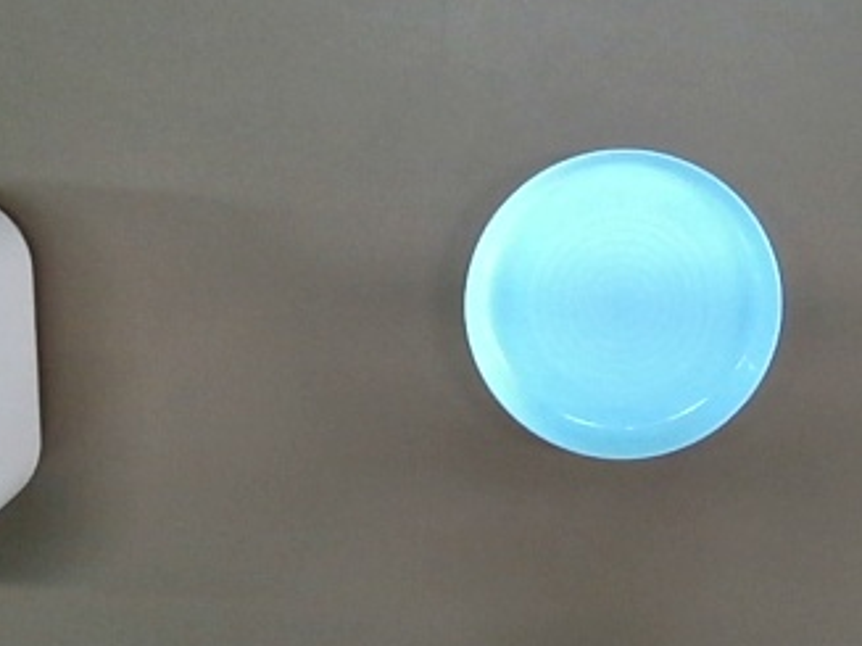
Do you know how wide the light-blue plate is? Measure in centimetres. 18.5
